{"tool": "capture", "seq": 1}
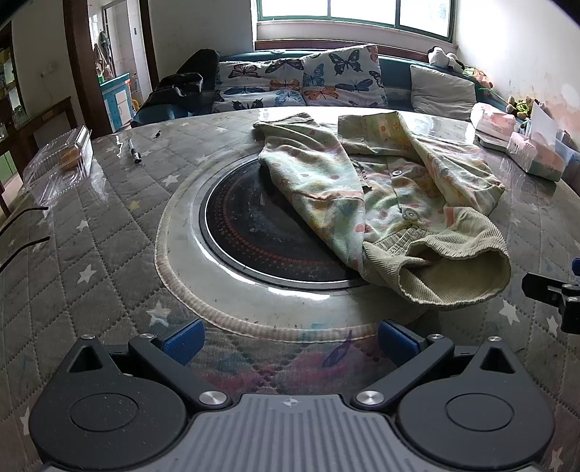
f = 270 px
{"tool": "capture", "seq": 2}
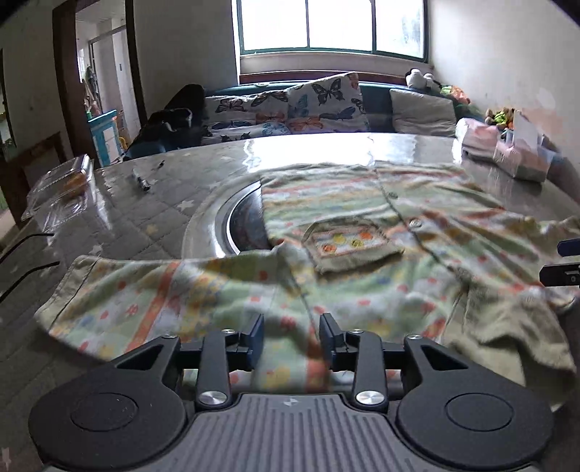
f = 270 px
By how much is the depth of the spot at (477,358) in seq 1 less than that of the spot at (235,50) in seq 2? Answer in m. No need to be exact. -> 1.53 m
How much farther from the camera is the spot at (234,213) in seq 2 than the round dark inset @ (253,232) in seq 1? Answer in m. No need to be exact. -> 0.07 m
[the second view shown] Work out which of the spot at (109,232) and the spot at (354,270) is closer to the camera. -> the spot at (354,270)
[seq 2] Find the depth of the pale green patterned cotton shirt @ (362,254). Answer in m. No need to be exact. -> 0.24 m
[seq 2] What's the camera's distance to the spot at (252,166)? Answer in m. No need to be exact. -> 0.43 m
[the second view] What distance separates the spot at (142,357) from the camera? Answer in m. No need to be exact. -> 0.08 m
